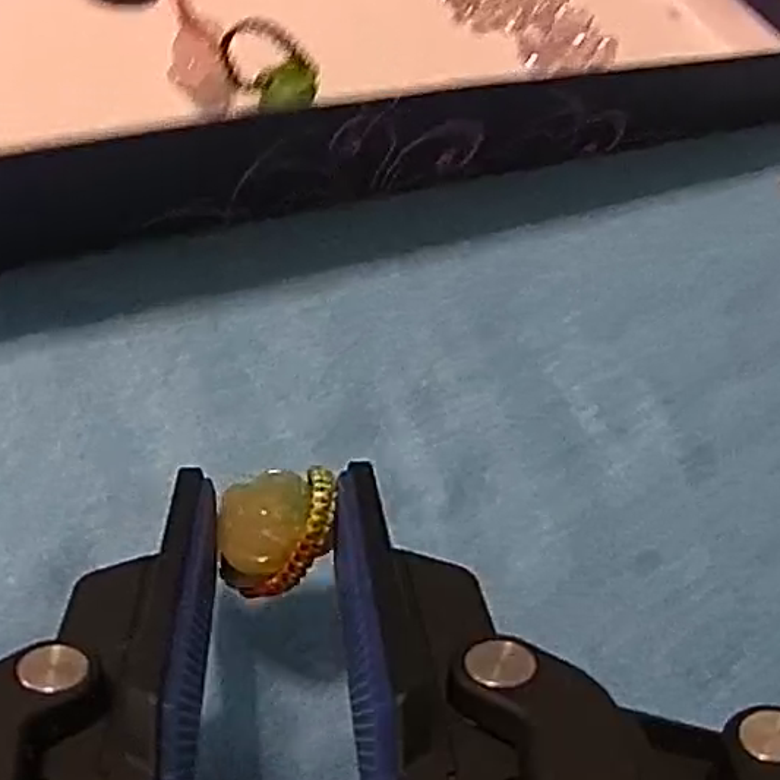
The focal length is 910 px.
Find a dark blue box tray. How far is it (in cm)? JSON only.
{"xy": [25, 230], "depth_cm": 16.9}
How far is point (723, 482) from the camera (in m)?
0.17
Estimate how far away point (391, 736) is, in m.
0.07
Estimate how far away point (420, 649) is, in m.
0.09
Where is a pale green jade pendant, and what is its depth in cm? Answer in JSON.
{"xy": [262, 530], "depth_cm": 12.2}
